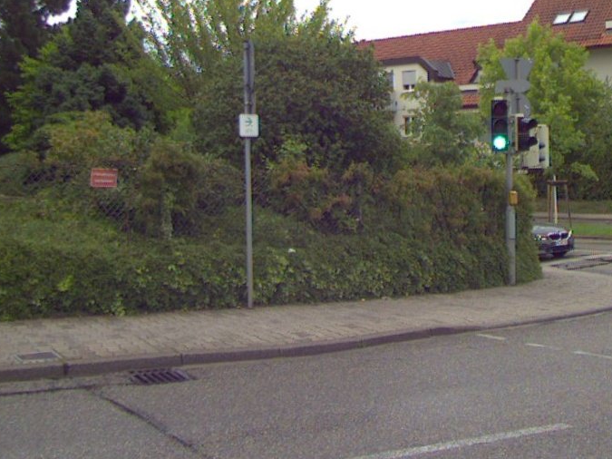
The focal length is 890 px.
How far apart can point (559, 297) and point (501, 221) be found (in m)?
2.35

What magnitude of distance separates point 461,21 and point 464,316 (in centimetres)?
5427

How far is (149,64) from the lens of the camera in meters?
16.8

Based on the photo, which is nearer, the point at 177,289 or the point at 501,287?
the point at 177,289

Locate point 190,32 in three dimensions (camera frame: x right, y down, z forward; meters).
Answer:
(-2.12, -3.49, 16.27)

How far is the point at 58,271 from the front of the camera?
9.48 m

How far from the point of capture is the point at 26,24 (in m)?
22.1

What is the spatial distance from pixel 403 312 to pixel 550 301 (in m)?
2.61

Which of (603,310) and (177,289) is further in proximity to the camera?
(603,310)

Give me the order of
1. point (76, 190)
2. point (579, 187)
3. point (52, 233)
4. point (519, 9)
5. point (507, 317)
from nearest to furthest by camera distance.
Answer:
point (52, 233) → point (507, 317) → point (76, 190) → point (579, 187) → point (519, 9)

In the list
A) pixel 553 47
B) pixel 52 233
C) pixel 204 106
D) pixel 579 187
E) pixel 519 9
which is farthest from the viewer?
pixel 519 9

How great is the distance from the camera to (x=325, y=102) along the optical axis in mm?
13159

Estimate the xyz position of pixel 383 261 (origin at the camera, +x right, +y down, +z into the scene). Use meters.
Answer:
(1.07, 0.42, 12.23)

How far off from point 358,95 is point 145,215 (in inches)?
162

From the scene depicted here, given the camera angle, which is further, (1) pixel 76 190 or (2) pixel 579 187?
(2) pixel 579 187

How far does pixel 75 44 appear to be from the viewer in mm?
19894

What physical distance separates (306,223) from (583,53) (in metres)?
41.7

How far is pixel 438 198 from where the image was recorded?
13.5 m

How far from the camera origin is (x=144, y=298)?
395 inches

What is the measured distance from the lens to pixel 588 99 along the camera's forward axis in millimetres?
44137

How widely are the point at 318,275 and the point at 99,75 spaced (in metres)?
9.92

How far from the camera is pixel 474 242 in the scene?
45.6ft

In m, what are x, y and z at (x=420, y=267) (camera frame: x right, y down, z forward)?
(1.63, 0.50, 12.73)
